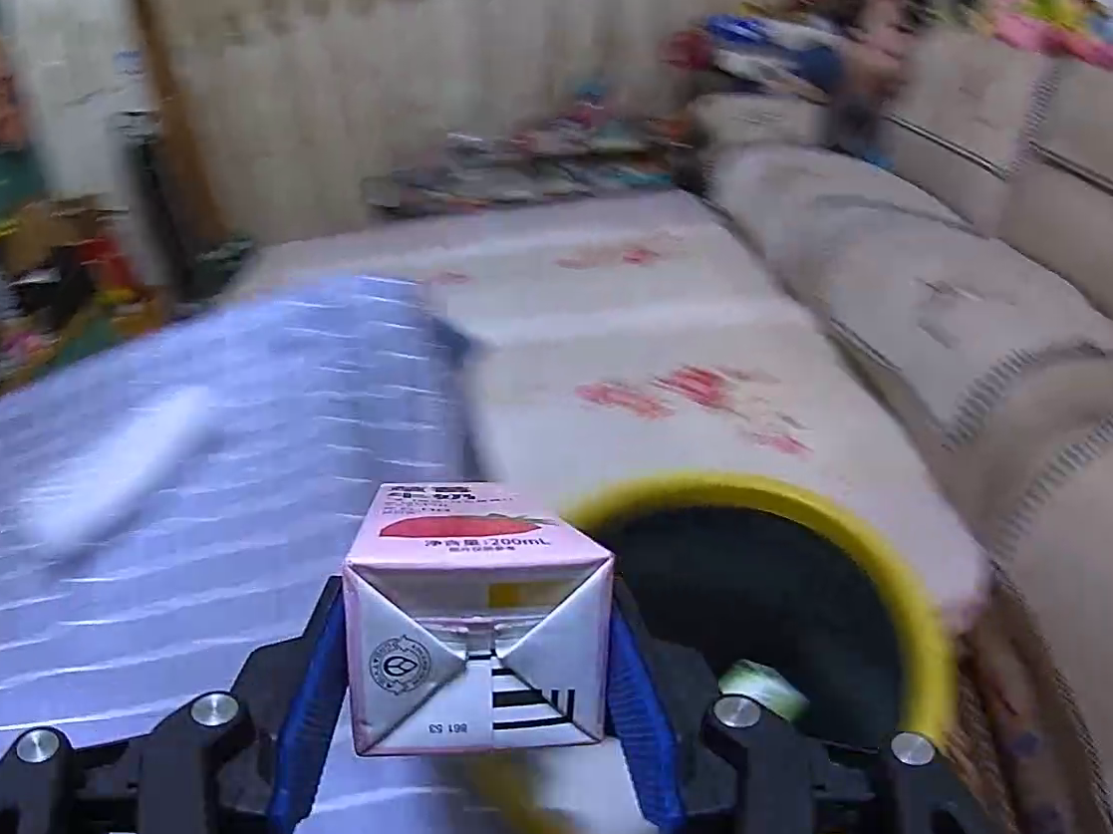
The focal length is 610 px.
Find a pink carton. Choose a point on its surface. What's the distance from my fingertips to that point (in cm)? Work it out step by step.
Where the fingertips would meet: at (478, 612), depth ~ 12.9 cm
Pink carton: at (476, 602), depth ~ 10.1 cm
Ahead = object depth - fingertip depth = 10.1 - 12.9 = -2.8 cm
Right of the fingertips ~ -0.1 cm
Down from the fingertips ~ -1.0 cm
Straight-line distance = sqrt(ahead**2 + right**2 + down**2) = sqrt((-2.8)**2 + (-0.1)**2 + (-1.0)**2) = 3.0 cm
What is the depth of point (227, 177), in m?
2.559
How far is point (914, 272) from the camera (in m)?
0.900
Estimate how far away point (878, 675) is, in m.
0.251
